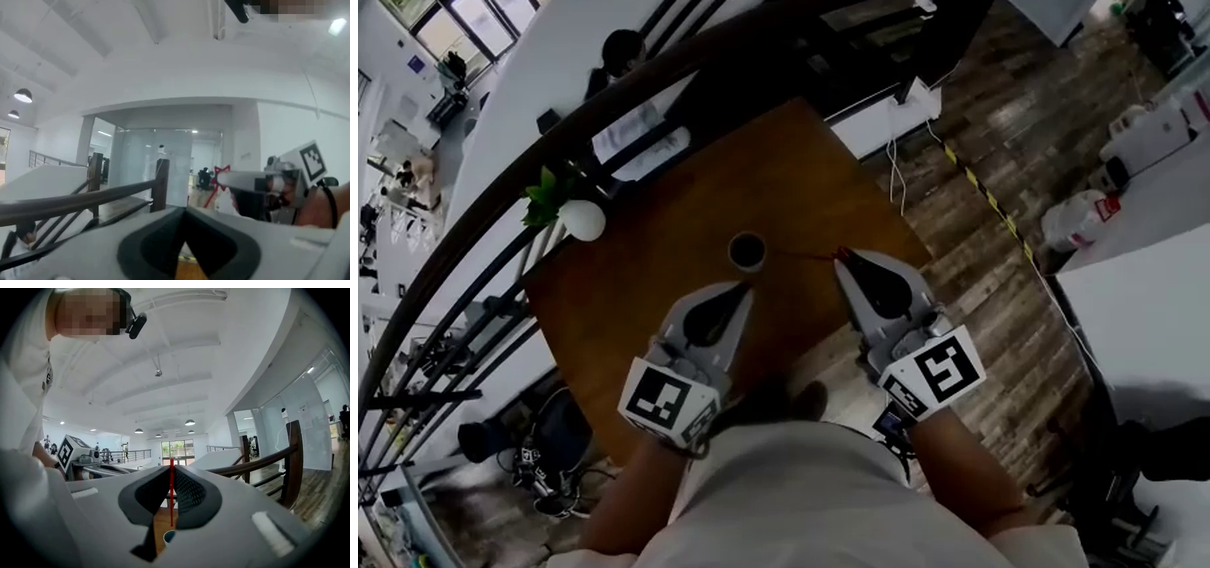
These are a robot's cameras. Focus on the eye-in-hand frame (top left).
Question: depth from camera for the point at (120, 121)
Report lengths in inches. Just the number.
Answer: 163

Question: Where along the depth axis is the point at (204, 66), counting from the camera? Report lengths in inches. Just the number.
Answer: 68

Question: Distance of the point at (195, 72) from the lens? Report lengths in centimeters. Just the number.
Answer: 174

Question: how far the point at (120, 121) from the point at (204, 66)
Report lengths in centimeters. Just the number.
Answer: 349

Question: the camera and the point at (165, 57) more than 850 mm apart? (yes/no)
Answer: yes

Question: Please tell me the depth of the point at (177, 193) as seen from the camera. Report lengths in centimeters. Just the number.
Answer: 344

